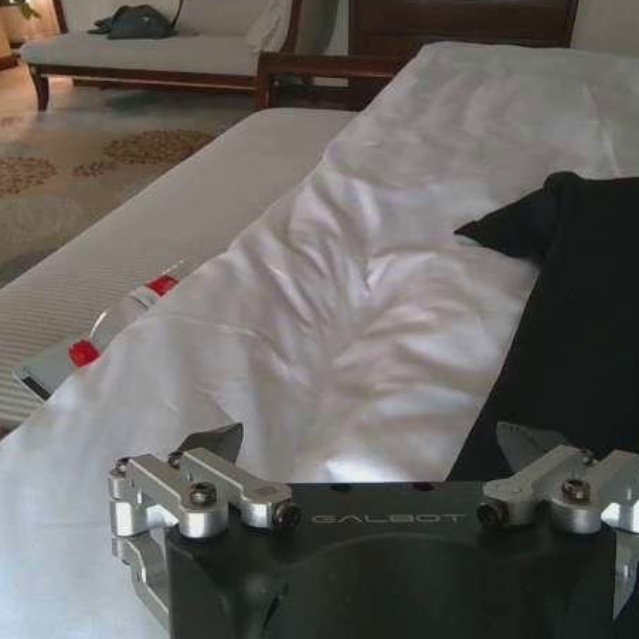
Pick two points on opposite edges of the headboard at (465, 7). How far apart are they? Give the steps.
Physical size ≈ 111.9 cm
Opposite edges: (350, 7), (575, 7)
Apparent size = 575 − 350 = 225 px
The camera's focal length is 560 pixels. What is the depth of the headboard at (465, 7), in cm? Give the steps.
Depth = focal length × physical size ÷ apparent size = 560 × 111.9 ÷ 225 = 278.5 cm
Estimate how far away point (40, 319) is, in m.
0.75
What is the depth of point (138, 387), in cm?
35.3
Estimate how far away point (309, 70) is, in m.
1.70
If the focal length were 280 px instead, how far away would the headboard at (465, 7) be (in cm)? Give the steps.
Depth = focal length × physical size ÷ apparent size = 280 × 111.9 ÷ 225 = 139.3 cm
